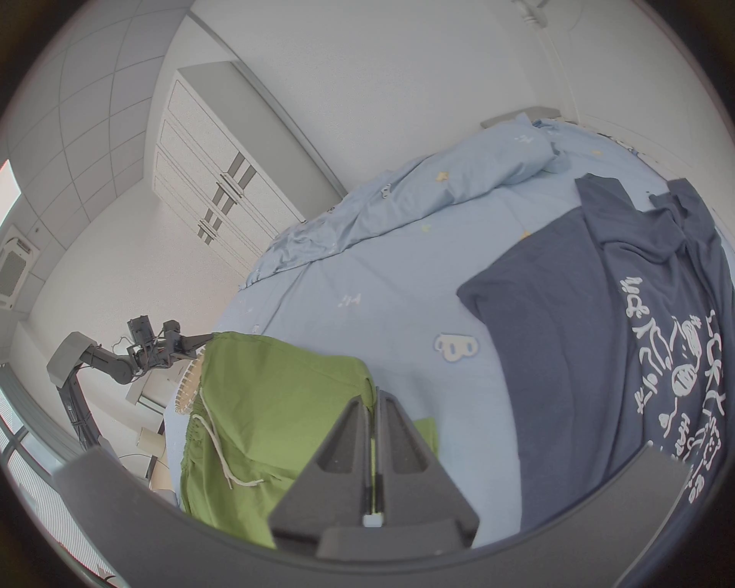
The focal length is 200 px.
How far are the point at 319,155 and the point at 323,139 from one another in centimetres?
13.4

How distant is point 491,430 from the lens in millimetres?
135

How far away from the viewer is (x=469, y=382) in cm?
17.6

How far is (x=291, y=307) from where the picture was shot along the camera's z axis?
0.526 meters

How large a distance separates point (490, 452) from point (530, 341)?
10.7 cm

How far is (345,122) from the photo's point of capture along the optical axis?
1119 mm

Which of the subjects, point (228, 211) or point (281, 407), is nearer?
point (281, 407)

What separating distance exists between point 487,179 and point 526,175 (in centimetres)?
8.7

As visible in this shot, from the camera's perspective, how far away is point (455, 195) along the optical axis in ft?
1.284

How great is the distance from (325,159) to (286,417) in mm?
1702

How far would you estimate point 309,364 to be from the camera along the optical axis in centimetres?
25.5

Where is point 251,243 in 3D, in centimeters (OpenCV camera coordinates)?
(-107.1, -46.9, 165.3)

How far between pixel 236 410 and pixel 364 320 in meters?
0.251

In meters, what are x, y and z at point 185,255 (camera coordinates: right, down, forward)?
(-2.092, -0.442, 1.771)

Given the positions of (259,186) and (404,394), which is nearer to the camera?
(404,394)

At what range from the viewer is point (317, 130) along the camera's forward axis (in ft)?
3.937

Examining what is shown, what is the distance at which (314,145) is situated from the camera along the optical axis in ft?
4.268

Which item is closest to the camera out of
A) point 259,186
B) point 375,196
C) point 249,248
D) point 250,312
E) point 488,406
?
point 488,406

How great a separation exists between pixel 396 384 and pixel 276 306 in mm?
496

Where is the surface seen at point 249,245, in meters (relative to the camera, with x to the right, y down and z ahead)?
(-1.106, -0.458, 1.678)

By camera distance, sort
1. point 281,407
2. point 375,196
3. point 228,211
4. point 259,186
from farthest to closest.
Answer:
point 228,211 > point 259,186 > point 375,196 > point 281,407

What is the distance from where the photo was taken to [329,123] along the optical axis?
1.143 metres
